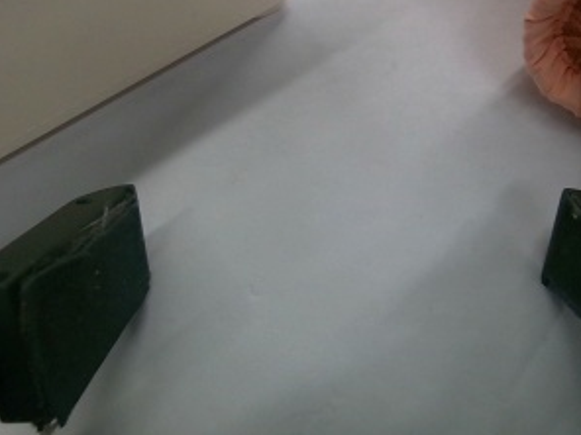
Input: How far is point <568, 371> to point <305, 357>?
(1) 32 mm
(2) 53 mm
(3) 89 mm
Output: 2
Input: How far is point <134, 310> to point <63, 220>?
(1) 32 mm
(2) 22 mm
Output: 2
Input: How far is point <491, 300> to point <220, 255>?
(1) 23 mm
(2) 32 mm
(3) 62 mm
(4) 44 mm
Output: 3
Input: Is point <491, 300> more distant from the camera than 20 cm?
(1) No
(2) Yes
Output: 1
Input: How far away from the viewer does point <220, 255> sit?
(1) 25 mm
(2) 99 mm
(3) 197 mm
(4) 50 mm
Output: 2
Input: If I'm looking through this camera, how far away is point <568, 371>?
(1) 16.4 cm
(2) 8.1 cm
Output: 2
